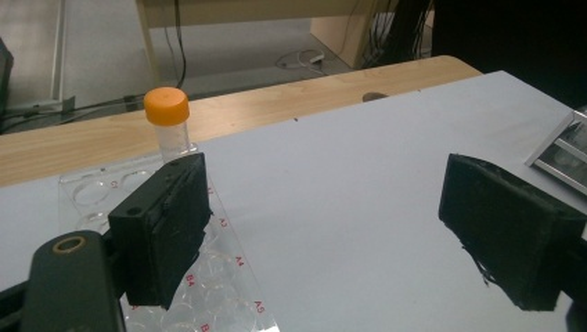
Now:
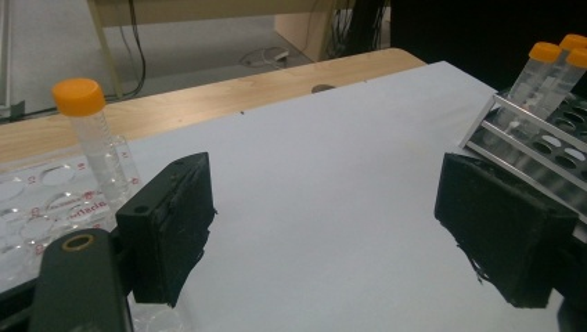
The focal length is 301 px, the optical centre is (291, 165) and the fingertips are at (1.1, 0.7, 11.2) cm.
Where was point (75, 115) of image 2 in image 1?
[163, 124]
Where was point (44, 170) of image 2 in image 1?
[125, 175]
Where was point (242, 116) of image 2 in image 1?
[296, 123]
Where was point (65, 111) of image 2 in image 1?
[155, 121]
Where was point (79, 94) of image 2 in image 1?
[169, 104]
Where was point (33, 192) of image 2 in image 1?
[114, 197]
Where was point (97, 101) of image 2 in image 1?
[184, 111]
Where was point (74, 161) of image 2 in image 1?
[151, 167]
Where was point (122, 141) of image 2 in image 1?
[194, 148]
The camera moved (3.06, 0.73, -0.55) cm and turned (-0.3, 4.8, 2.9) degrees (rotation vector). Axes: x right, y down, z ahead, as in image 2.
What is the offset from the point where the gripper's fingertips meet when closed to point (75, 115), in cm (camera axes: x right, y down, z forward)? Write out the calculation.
Match in image 1: (163, 124)
Lens distortion: small
Without the rotation = (163, 124) rotated by (0.3, -4.8, -2.9) degrees = (130, 128)
Disparity in x = 130 − 75 = 55 px
Pixels from centre = 130 − 291 = -161 px
Depth = (focal length × move right − pixels from centre × move ahead) / disparity = (301 × 3.06 − (-161) × (-0.55)) / 55 = (921.06 − 88.55) / 55 = 832.51 / 55 = 15.1 cm
Right of the camera ≈ -11.0 cm
Down from the camera ≈ -2.5 cm
Offset = (right, down, depth) − fingertips = (-11.0, -2.5, 15.1) − (1.1, 0.7, 11.2) = (-12.1, -3.2, 3.9) cm
Between the fingers? no
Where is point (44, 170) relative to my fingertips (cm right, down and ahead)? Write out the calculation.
Match in image 1: (125, 175)
Lens distortion: small
Without the rotation = (125, 175) rotated by (0.3, -4.8, -2.9) degrees = (91, 183)
Disparity in x = 91 − 44 = 47 px
Pixels from centre = 91 − 291 = -200 px
Depth = (focal length × move right − pixels from centre × move ahead) / disparity = (301 × 3.06 − (-200) × (-0.55)) / 47 = (921.06 − 110) / 47 = 811.06 / 47 = 17.3 cm
Right of the camera ≈ -14.4 cm
Down from the camera ≈ 0.3 cm
Offset = (right, down, depth) − fingertips = (-14.4, 0.3, 17.3) − (1.1, 0.7, 11.2) = (-15.5, -0.4, 6.1) cm
Between the fingers? no
